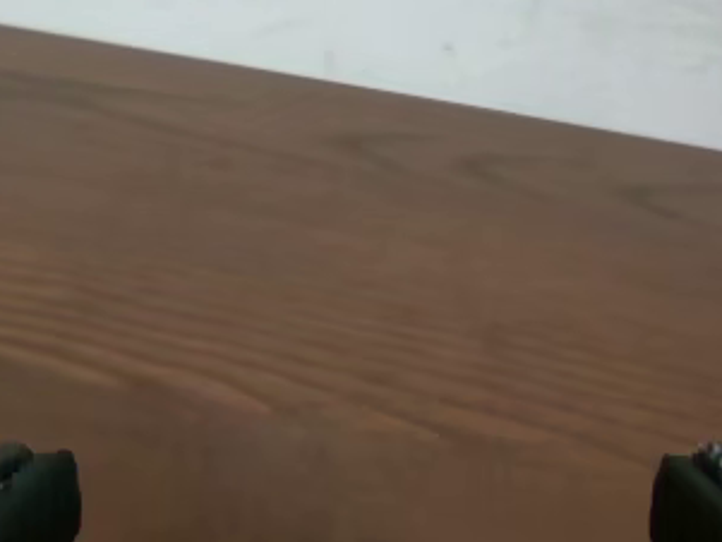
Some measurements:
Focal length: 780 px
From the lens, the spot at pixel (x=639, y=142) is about 602 mm away.
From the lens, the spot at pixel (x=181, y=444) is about 309 mm away.
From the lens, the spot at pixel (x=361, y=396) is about 343 mm away.
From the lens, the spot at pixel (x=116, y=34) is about 609 mm away.
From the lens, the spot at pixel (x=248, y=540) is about 279 mm away.
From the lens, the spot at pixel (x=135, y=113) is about 525 mm away.
